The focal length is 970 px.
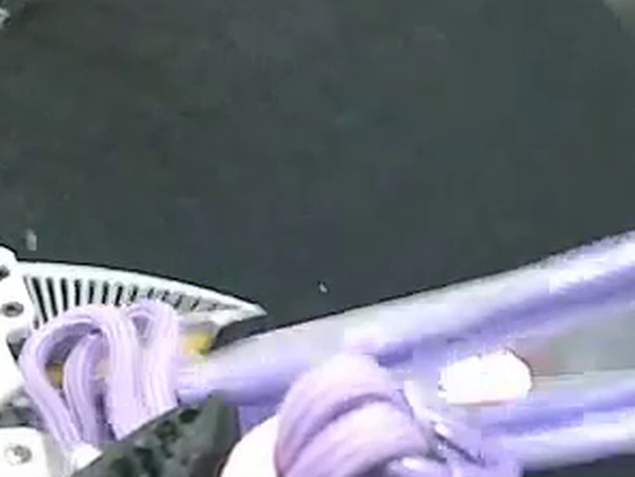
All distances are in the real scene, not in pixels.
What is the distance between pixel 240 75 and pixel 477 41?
121mm

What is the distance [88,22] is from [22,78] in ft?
0.14

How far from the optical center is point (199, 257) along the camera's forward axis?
15.99 inches

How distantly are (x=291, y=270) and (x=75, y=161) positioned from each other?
4.08 inches

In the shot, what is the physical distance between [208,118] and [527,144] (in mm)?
151

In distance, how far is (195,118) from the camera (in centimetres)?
43.5

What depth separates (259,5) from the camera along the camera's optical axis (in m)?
0.47

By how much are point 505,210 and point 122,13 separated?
0.20 meters

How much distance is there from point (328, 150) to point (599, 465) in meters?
0.18

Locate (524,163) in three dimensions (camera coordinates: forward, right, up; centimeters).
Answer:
(45.4, 9.7, 3.5)

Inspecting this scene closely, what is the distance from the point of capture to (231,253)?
409mm

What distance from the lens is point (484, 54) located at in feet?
1.57

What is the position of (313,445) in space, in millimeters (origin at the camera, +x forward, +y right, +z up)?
(107, 0, -23)

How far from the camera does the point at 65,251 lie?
0.40 meters

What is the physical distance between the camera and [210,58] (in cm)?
45.0

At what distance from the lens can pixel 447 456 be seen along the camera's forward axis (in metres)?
0.11

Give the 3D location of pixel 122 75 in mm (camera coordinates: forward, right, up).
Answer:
(439, -87, 73)

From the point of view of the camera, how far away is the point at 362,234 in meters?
0.42
